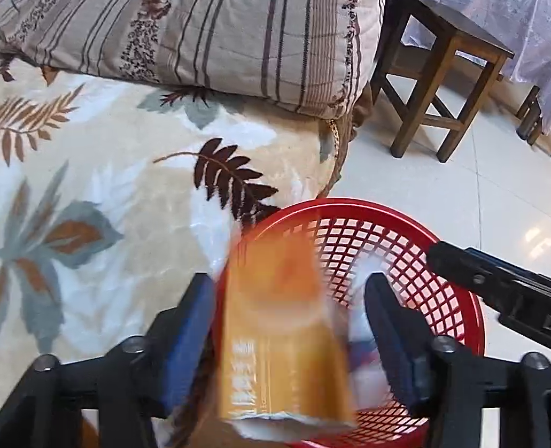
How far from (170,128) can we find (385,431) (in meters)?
0.325

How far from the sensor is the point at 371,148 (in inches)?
40.61

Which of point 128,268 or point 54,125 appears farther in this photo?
point 54,125

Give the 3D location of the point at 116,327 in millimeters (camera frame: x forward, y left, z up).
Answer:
(199, 109, -73)

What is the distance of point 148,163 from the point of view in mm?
277

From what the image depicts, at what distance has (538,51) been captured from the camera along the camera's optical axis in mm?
1029

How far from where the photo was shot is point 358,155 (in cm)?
99.9

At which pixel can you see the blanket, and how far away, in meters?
[79, 160], 0.269 meters

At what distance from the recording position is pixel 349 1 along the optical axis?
0.276m

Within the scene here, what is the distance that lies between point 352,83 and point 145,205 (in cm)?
24.4

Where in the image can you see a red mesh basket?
(458, 294)

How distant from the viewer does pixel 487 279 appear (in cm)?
13.6

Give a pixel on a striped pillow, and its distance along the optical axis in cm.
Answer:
[207, 5], 31.4 cm

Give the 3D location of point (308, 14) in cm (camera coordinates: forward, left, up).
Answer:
(28.3, -3.2, 21.1)

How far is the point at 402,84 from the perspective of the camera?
3.772 ft

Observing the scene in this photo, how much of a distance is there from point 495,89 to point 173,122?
217.8cm

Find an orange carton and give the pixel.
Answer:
(282, 337)

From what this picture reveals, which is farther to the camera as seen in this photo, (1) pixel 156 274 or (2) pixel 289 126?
(2) pixel 289 126

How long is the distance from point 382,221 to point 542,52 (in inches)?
63.37

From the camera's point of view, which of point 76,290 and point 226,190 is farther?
point 226,190

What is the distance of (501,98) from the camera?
1.605 m
